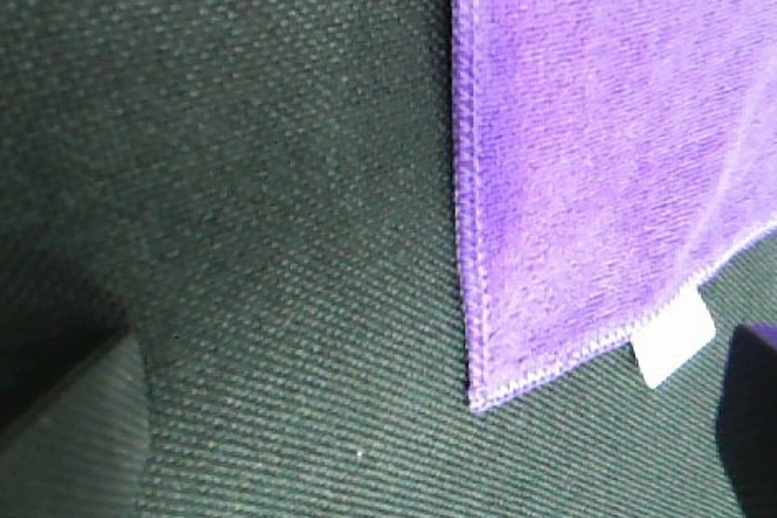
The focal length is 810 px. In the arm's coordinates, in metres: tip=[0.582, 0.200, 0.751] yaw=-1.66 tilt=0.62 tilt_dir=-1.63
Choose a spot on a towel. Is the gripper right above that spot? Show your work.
Towel: at (698, 45)
Where the gripper would land: (345, 317)
Error right in the picture: about 0.090 m
Error up in the picture: about 0.038 m
Picture right, in the arm's axes = (cos(yaw), sin(yaw)) = (cos(-1.66), sin(-1.66)) = (-0.089, -0.996)
Picture up, in the arm's axes = (-sin(yaw), cos(yaw)) = (0.996, -0.089)
Move = error right * picture right + error up * picture up = 0.090 * (-0.089, -0.996) + 0.038 * (0.996, -0.089) = (0.030, -0.093) m
Goal = tip + move = (0.582, 0.200) + (0.030, -0.093) = (0.612, 0.107) m
Length of the move = sqrt(0.030^2 + (-0.093)^2) = 0.098 m
Lined up (within 0.02 m)? 0.098 >= 0.02, so no
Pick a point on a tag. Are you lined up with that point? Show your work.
Tag: at (677, 345)
Where the gripper would land: (345, 317)
Error right in the picture: about 0.091 m
Error up in the picture: about -0.035 m
Picture right, in the arm's axes = (cos(yaw), sin(yaw)) = (cos(-1.66), sin(-1.66)) = (-0.089, -0.996)
Picture up, in the arm's axes = (-sin(yaw), cos(yaw)) = (0.996, -0.089)
Move = error right * picture right + error up * picture up = 0.091 * (-0.089, -0.996) + (-0.035) * (0.996, -0.089) = (-0.043, -0.088) m
Goal = tip + move = (0.582, 0.200) + (-0.043, -0.088) = (0.539, 0.112) m
Length of the move = sqrt((-0.043)^2 + (-0.088)^2) = 0.098 m
Lined up (within 0.02 m)? 0.098 >= 0.02, so no
